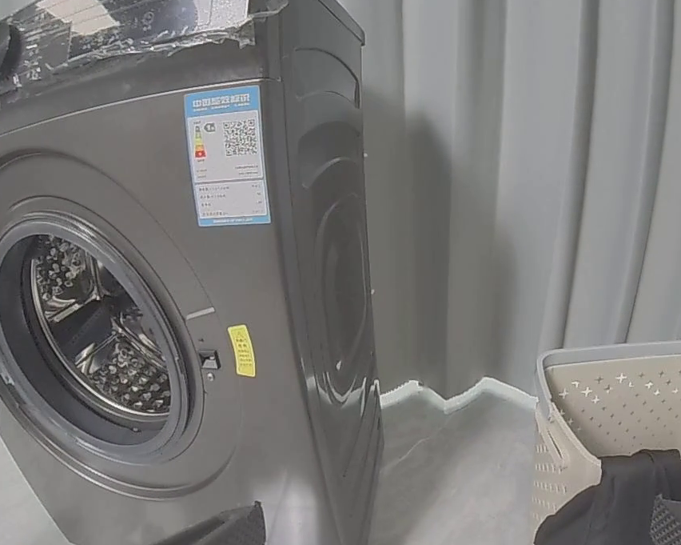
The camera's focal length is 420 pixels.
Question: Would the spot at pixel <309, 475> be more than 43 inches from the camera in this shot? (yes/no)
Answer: no

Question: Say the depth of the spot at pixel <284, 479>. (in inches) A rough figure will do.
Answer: It's about 18 inches away.

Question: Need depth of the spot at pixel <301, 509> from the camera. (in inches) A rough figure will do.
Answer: About 19 inches from the camera.

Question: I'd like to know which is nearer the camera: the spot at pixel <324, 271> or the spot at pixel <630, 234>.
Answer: The spot at pixel <324, 271> is the nearer one.

